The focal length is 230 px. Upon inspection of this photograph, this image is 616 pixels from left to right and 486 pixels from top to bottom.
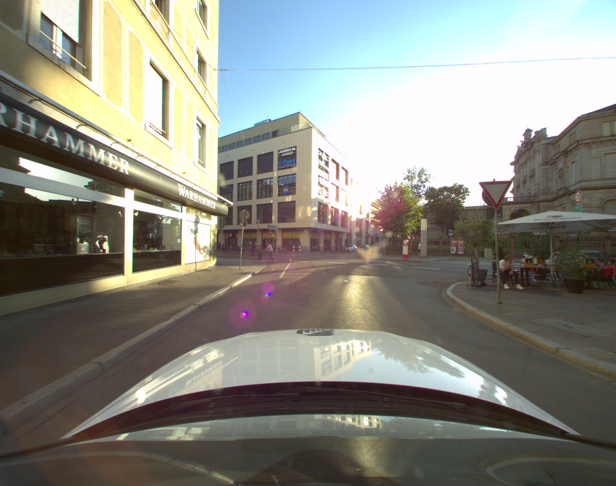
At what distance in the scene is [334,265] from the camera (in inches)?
582

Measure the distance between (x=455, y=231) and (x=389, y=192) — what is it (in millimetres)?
24464

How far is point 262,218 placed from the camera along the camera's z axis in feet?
227

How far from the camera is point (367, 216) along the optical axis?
68.3 m

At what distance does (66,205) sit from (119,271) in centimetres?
715

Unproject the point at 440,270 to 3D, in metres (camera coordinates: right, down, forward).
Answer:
(7.55, 1.69, 13.61)

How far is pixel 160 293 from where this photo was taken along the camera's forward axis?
6555mm

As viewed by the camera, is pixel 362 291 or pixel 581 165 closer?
pixel 362 291

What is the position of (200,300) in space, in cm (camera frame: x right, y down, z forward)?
(-289, 150, 595)

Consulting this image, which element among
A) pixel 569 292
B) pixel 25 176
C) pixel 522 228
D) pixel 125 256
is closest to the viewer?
pixel 25 176

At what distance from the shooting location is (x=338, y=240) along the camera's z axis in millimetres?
48222

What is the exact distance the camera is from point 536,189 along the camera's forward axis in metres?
34.7

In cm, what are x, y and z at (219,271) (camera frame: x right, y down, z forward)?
(-464, 148, 1154)

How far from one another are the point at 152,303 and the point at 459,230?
1180 centimetres

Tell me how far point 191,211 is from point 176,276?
429 centimetres

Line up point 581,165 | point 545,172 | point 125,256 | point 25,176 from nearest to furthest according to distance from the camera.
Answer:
point 25,176
point 125,256
point 581,165
point 545,172

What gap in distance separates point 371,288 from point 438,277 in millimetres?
5045

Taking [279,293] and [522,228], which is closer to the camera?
[279,293]

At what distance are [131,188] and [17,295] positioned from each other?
363 cm

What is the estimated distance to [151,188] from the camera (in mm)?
7253

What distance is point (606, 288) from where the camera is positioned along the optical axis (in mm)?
7902

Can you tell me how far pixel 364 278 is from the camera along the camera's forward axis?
10.4 meters

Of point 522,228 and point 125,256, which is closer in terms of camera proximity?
point 125,256
